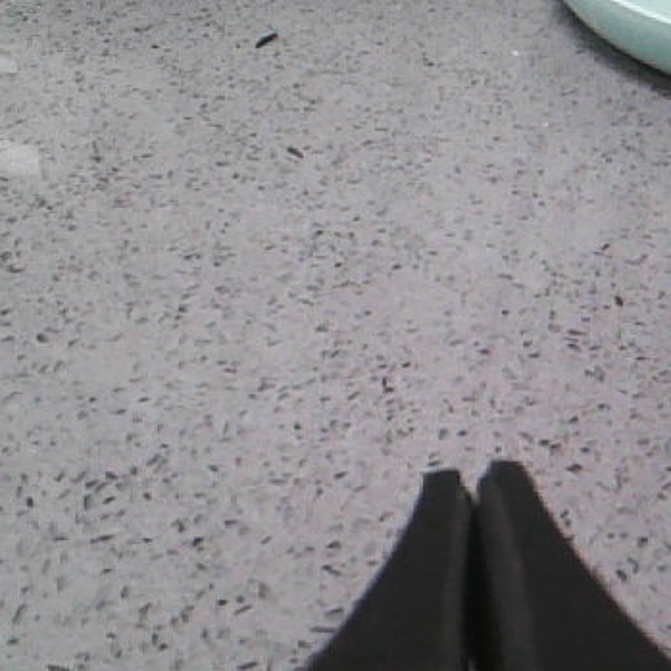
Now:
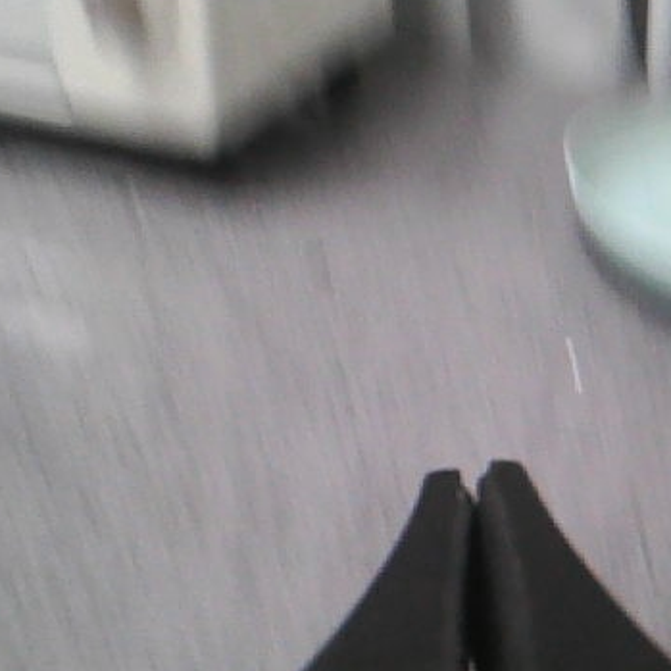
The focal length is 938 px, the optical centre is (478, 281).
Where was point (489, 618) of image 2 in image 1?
on the gripper
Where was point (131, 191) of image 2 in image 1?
out of view
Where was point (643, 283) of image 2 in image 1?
[620, 35]
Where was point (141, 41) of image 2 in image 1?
out of view
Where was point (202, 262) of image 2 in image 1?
[139, 34]
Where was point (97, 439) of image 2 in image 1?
[37, 216]
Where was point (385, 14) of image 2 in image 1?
out of view
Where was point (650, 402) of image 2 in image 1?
[629, 157]
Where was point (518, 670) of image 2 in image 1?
on the gripper
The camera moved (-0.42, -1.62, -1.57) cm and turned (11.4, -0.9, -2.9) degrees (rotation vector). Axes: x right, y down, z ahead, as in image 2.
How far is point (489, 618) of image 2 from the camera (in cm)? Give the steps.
Same point in image 1: it moves with the camera, so can't triangulate
Depth ≈ 8.7 cm
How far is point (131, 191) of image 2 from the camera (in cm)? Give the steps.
Same point in image 1: out of view, so can't triangulate
Depth ≈ 38.3 cm
